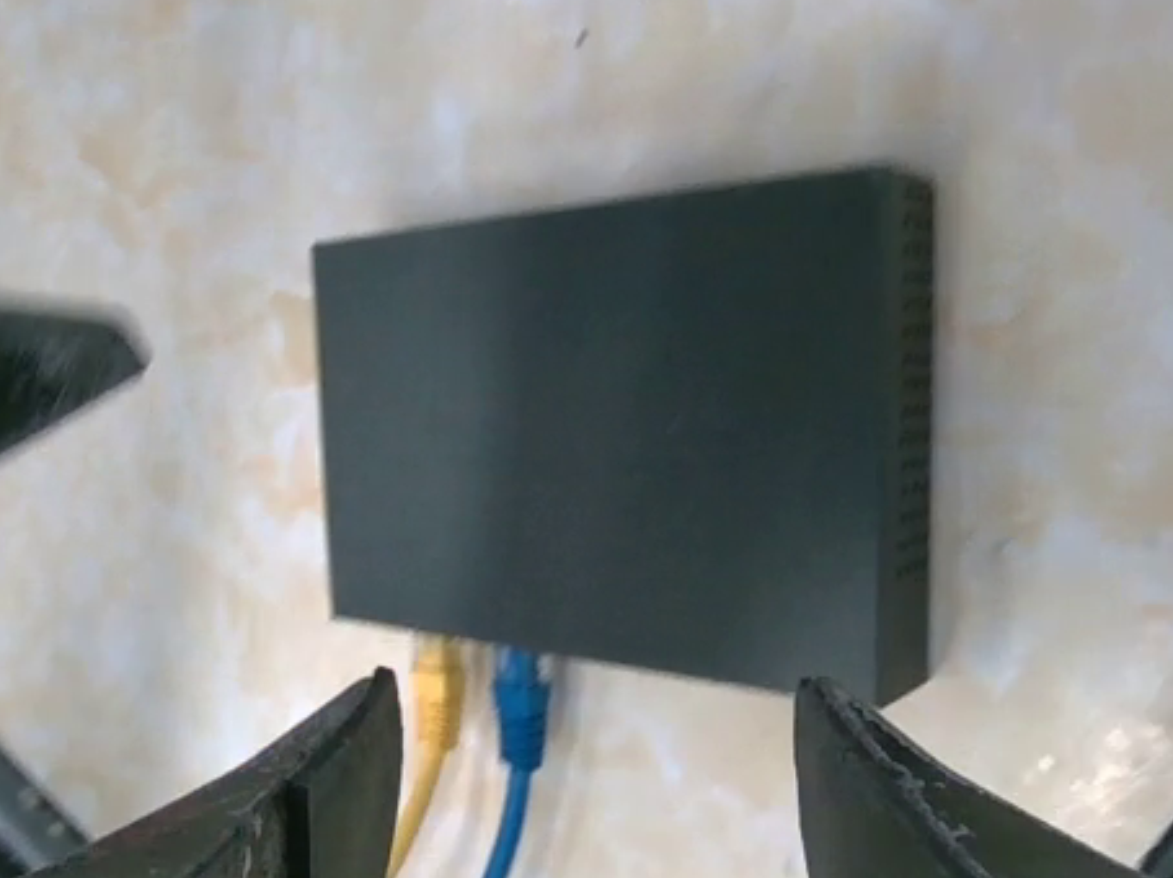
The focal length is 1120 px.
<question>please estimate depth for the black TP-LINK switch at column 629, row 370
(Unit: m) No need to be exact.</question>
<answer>About 0.23m</answer>
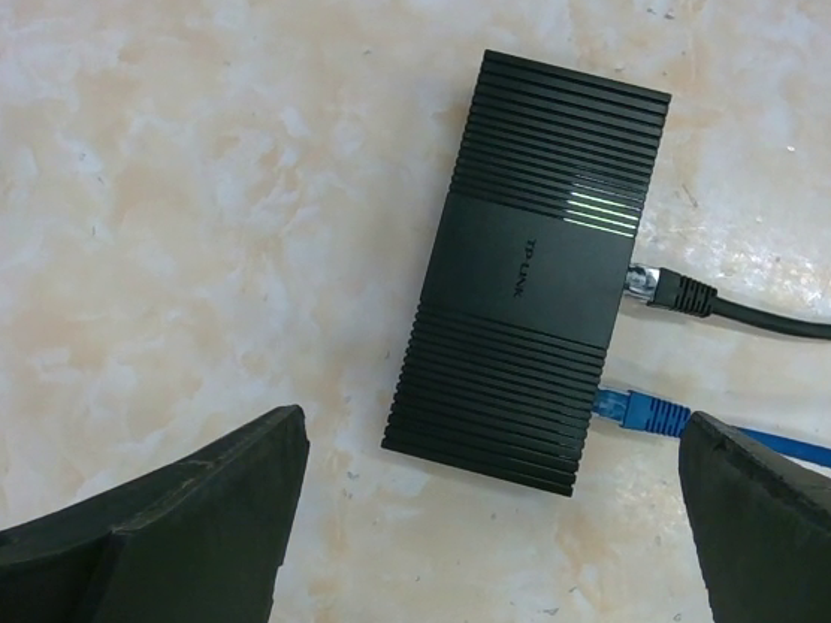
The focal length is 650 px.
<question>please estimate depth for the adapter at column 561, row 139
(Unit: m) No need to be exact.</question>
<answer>About 0.22m</answer>
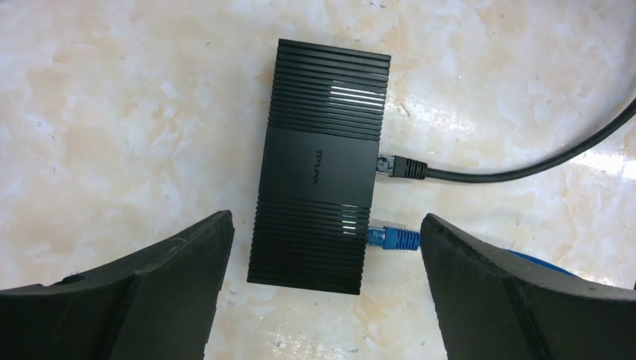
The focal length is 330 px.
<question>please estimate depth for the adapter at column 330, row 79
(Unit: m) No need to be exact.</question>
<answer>About 0.18m</answer>
